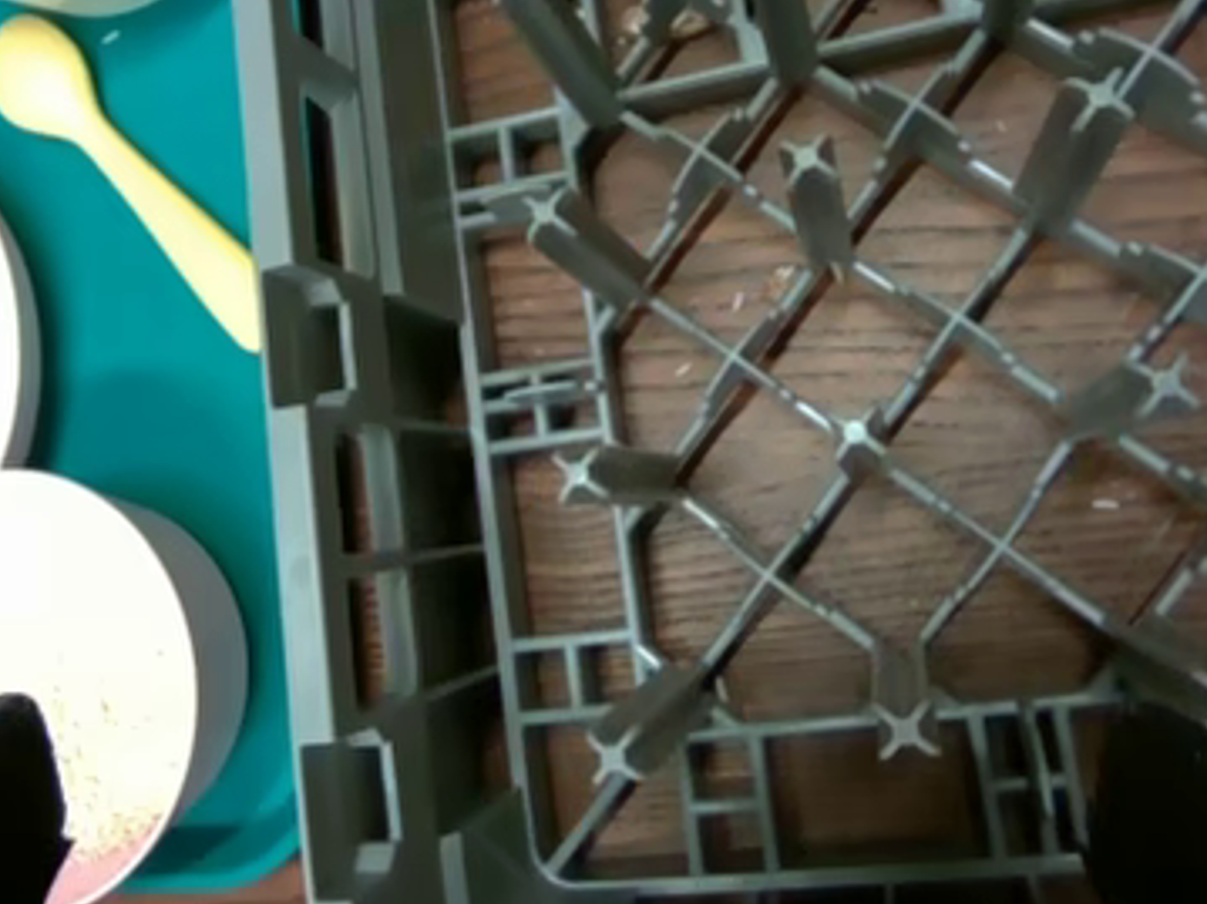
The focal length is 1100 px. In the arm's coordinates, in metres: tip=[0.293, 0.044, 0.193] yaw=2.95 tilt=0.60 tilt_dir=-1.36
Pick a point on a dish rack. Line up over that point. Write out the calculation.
Dish rack: at (855, 364)
Spot straight below the gripper: (761, 583)
Error right in the picture ~ 0.023 m
Error up in the picture ~ 0.055 m
Picture right, in the arm's axes = (cos(yaw), sin(yaw)) = (cos(2.95), sin(2.95)) = (-0.982, 0.190)
Picture up, in the arm's axes = (-sin(yaw), cos(yaw)) = (-0.190, -0.982)
Move = error right * picture right + error up * picture up = 0.023 * (-0.982, 0.190) + 0.055 * (-0.190, -0.982) = (-0.033, -0.050) m
Goal = tip + move = (0.293, 0.044) + (-0.033, -0.050) = (0.260, -0.006) m
Distance to move = sqrt((-0.033)**2 + (-0.050)**2) = 0.060 m
Lined up already (within 0.02 m)? 0.060 >= 0.02, so no
